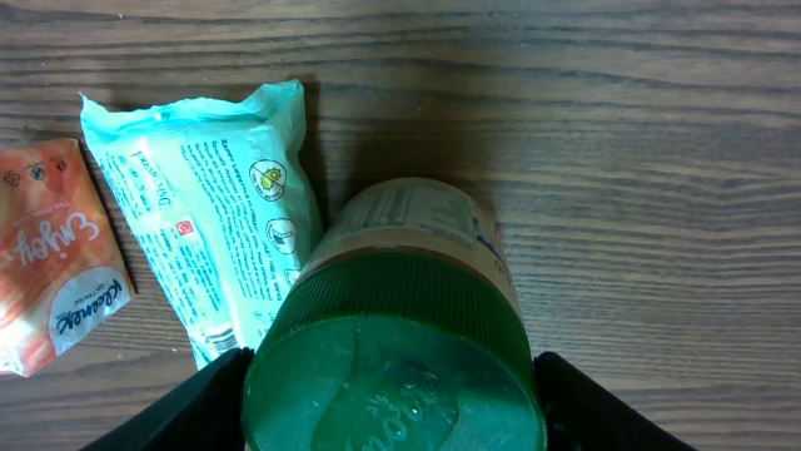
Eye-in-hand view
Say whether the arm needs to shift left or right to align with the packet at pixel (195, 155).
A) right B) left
B)
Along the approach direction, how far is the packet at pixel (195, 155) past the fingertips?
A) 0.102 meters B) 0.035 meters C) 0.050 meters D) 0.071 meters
C)
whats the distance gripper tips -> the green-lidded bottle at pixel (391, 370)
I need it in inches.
0.7 inches
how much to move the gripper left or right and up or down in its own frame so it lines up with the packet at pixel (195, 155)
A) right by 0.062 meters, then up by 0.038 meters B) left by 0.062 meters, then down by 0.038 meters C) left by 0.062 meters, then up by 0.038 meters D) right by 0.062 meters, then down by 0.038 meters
C)
